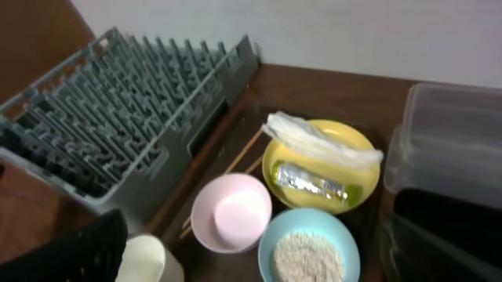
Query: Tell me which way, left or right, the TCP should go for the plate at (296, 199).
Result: right
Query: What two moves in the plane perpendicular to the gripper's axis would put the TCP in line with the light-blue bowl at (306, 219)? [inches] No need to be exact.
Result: right: 3 in / down: 7 in
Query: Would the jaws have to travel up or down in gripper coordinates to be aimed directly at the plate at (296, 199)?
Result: down
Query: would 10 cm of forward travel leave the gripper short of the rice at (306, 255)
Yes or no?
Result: yes
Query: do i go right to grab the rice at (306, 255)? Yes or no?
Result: yes
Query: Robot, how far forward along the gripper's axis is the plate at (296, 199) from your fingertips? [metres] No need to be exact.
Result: 0.26 m
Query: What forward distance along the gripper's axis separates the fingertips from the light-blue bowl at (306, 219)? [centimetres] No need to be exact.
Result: 21 cm
